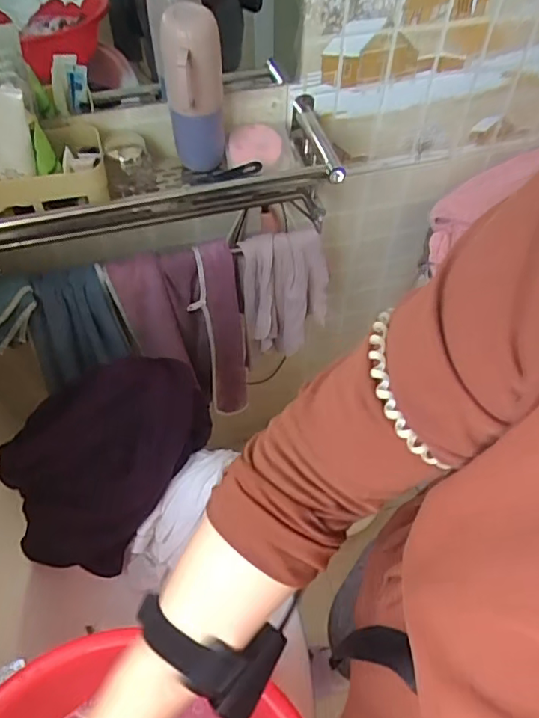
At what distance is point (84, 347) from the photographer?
826 mm

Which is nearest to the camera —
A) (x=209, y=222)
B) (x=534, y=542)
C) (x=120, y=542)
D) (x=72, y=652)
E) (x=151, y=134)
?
(x=534, y=542)

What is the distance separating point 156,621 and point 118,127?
60.5cm

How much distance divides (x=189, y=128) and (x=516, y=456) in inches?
23.03

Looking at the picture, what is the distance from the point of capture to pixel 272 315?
35.53 inches

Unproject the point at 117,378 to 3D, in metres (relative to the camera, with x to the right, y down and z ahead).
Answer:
(-0.170, 0.021, 0.620)

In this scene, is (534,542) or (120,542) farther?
(120,542)

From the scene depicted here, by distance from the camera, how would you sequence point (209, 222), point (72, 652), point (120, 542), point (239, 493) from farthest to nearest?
1. point (209, 222)
2. point (120, 542)
3. point (72, 652)
4. point (239, 493)

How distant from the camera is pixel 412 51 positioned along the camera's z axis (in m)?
0.763

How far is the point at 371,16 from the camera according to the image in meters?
0.701

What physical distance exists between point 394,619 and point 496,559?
160 millimetres

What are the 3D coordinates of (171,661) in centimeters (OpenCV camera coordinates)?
(-6.4, 19.8, 36.1)

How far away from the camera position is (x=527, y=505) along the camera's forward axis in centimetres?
24.7

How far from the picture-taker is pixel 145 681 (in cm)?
36.3

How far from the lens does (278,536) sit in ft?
1.181

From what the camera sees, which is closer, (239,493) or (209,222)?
(239,493)

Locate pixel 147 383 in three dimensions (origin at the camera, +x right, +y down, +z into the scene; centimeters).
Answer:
(-14.1, 2.8, 64.0)

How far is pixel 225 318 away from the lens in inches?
35.53

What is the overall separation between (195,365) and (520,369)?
29.44 inches

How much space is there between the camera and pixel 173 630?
0.366 meters

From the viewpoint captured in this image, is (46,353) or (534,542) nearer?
(534,542)

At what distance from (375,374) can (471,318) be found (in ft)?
0.230

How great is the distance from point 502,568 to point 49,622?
612 millimetres
